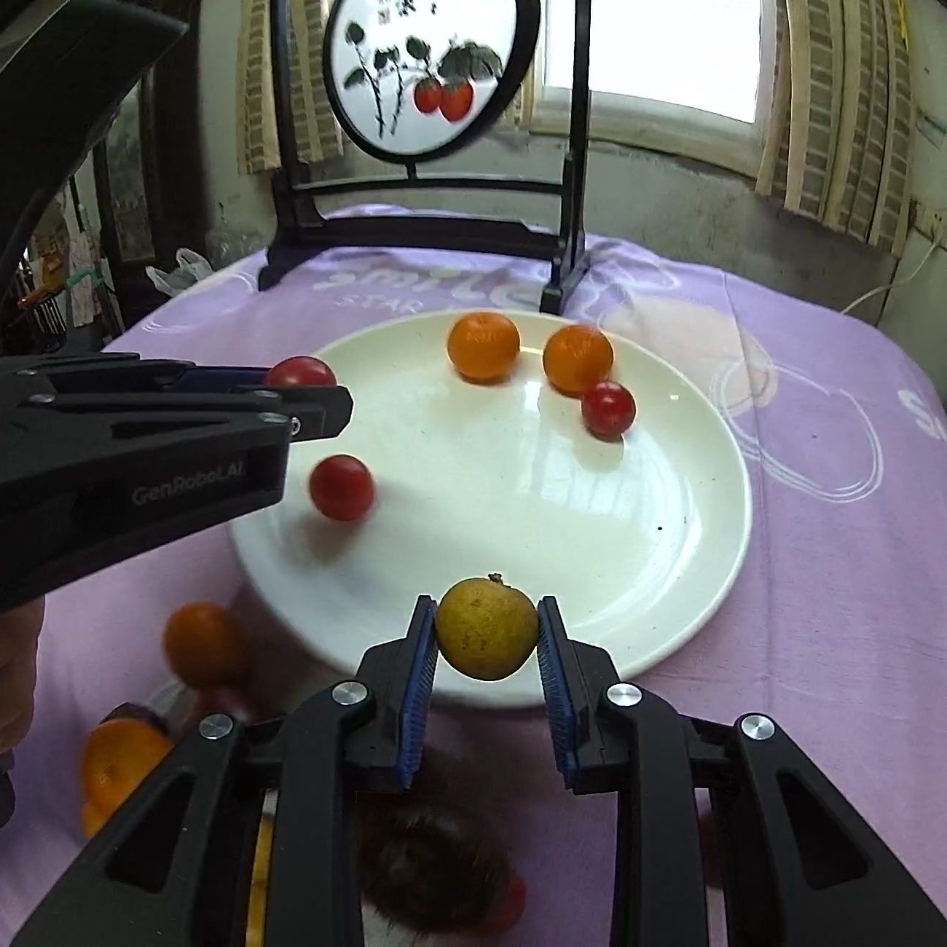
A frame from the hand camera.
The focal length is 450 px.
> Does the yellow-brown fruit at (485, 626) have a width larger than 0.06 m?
Nope
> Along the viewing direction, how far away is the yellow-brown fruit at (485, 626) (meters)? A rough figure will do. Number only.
0.11
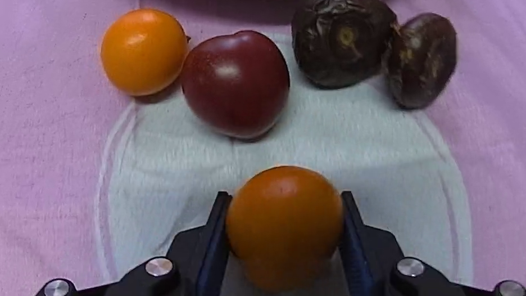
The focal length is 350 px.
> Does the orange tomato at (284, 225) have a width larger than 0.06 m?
Nope
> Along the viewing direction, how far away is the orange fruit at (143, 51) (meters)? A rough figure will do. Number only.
0.13
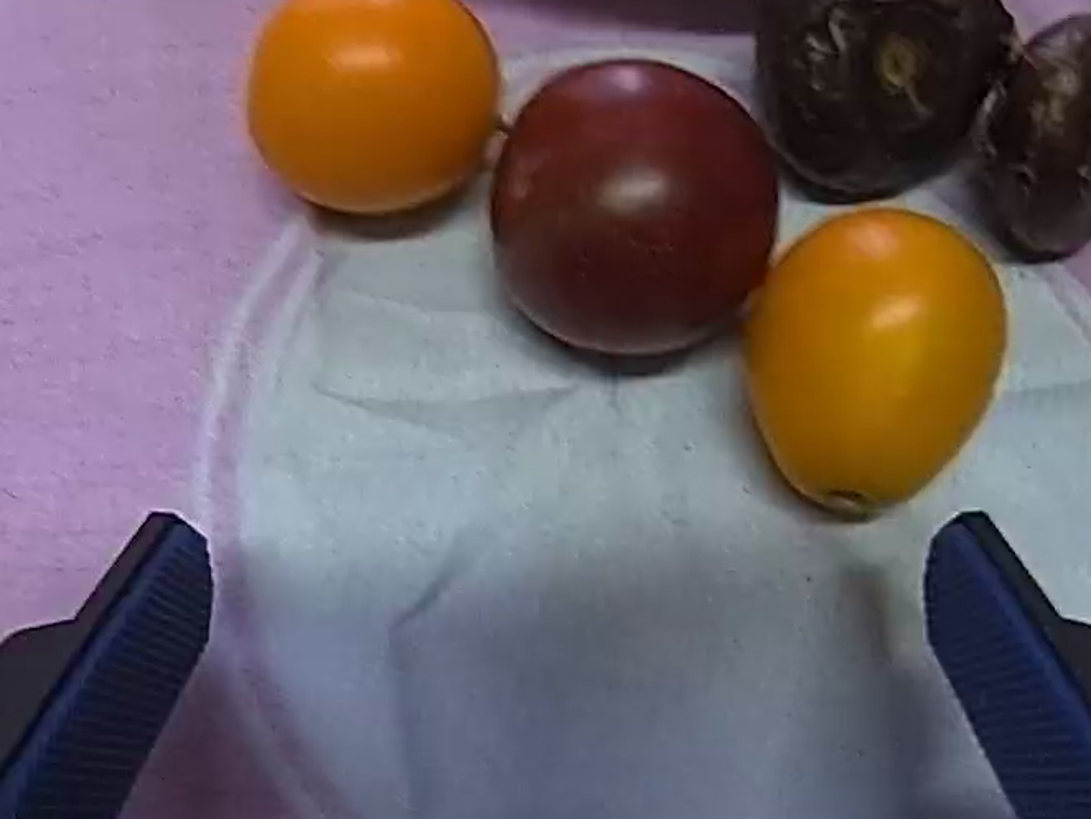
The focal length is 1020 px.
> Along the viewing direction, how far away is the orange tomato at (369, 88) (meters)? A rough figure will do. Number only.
0.14
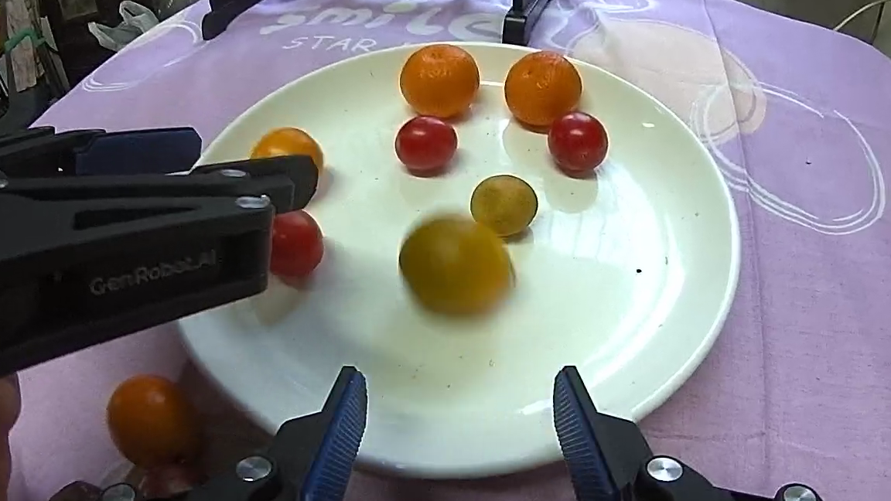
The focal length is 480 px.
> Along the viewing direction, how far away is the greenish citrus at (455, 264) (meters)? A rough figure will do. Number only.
0.17
